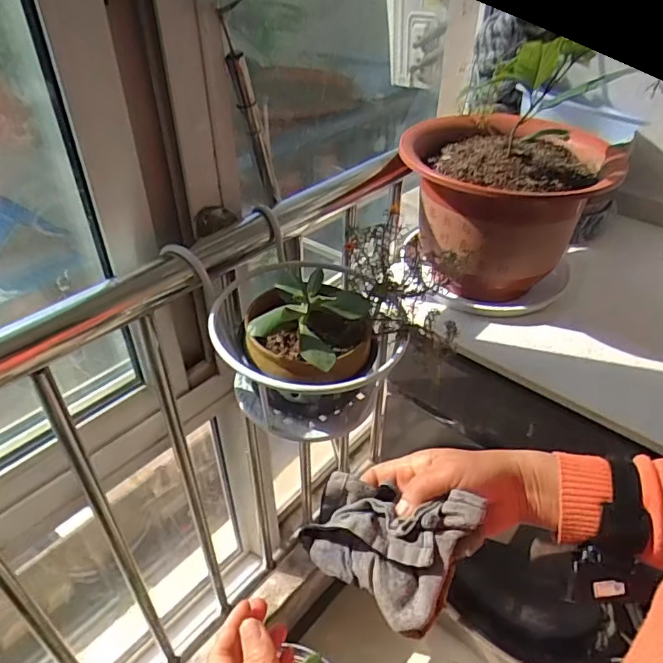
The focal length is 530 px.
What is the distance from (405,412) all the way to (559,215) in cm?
61.7

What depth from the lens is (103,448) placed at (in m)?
0.712

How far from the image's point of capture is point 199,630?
40.11 inches

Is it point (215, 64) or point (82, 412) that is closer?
point (215, 64)

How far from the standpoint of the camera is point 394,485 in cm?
44.6

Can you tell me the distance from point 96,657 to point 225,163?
101.7cm

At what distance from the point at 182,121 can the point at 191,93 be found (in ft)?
0.223

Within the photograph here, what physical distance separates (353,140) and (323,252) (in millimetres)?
703

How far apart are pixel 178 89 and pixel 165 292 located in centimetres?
24.5

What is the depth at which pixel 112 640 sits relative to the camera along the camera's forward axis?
1.104 meters

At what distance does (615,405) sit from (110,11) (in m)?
0.741

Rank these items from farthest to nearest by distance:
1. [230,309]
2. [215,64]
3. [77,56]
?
[230,309] → [215,64] → [77,56]

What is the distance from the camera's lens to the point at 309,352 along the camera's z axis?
547 mm

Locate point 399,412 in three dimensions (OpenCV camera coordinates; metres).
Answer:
(0.159, 0.192, 1.250)

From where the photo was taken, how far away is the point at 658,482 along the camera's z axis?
1.359 ft

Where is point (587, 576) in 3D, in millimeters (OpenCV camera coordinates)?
(200, 191, 414)

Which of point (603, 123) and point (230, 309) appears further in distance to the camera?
point (603, 123)

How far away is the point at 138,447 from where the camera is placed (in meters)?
0.749

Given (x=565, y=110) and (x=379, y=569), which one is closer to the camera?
(x=379, y=569)

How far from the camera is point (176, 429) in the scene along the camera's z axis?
72.5cm

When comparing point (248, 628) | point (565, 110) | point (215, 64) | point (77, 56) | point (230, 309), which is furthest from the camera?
point (565, 110)

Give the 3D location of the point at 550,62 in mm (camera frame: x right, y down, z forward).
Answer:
(258, -316, 623)

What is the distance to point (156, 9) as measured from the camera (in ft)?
1.714
